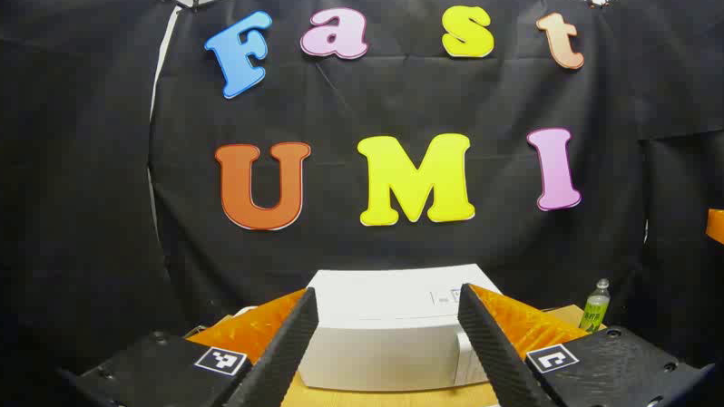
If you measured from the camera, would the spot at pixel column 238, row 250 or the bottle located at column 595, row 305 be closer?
bottle located at column 595, row 305

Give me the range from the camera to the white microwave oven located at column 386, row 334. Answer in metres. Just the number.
0.406

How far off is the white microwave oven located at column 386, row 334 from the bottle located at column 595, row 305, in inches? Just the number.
18.2

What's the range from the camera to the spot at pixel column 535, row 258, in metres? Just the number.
0.770

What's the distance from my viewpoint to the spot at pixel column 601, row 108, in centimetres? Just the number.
67.0

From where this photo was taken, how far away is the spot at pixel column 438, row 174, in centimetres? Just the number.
78.4

